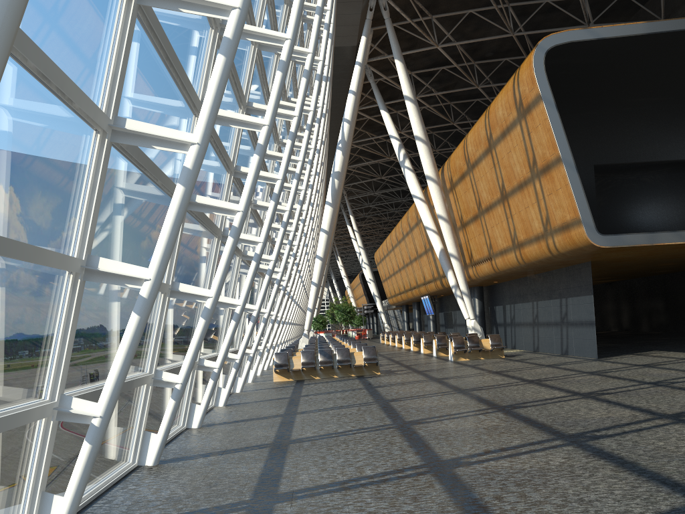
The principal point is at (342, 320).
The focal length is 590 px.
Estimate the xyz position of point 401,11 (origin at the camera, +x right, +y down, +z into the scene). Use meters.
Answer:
(2.57, -13.40, 25.56)

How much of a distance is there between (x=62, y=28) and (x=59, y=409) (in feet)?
8.81

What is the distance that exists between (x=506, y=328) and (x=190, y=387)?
773 inches

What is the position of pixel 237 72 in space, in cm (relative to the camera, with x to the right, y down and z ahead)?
(-158, -372, 883)

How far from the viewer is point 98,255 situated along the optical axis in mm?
5043

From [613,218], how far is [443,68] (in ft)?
60.9

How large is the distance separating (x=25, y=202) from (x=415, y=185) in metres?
25.7

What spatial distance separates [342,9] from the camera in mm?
23343

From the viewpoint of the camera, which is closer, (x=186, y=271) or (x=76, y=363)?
(x=76, y=363)

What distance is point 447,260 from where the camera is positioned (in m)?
27.4

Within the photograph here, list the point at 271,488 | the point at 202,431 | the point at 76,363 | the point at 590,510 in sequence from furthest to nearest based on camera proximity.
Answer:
the point at 202,431 → the point at 271,488 → the point at 76,363 → the point at 590,510

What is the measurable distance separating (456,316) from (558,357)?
1666 centimetres

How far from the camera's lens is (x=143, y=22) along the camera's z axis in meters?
5.08

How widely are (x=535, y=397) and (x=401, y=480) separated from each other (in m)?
5.90

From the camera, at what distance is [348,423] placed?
30.9 feet

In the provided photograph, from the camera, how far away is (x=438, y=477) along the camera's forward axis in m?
5.83

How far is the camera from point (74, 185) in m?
4.36

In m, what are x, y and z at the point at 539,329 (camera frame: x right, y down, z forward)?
(7.65, 0.33, 22.90)

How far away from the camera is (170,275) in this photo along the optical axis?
24.0ft

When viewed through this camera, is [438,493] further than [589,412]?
No

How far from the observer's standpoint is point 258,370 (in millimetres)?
20781

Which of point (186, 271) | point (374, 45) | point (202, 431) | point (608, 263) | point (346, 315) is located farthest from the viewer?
point (346, 315)

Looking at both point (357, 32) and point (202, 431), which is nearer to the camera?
point (202, 431)
